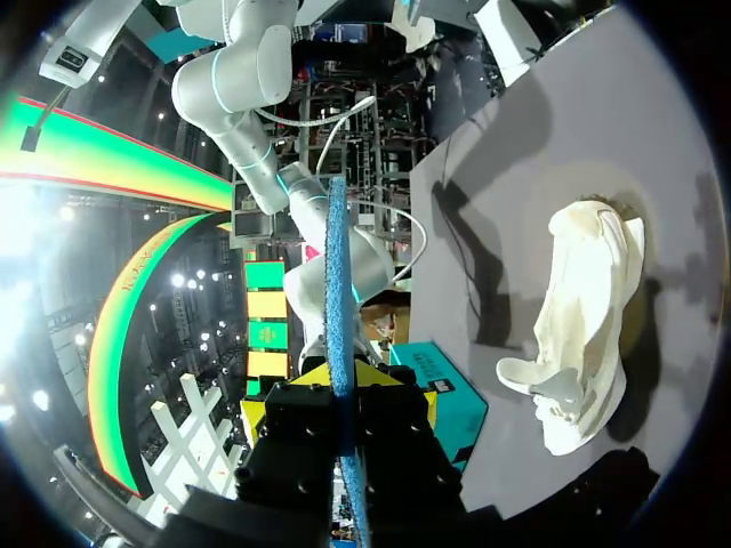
[request] Please determine whether point 255,274 is closer to the camera than point 411,357. Reply YES or NO.
[reply] NO
[request] Distance from camera to point 232,458 minus distance to point 394,228: what is it, in m? Number only.
[reply] 1.98
[request] What's the camera depth reading for point 482,369, in m? Number only.
[reply] 0.44
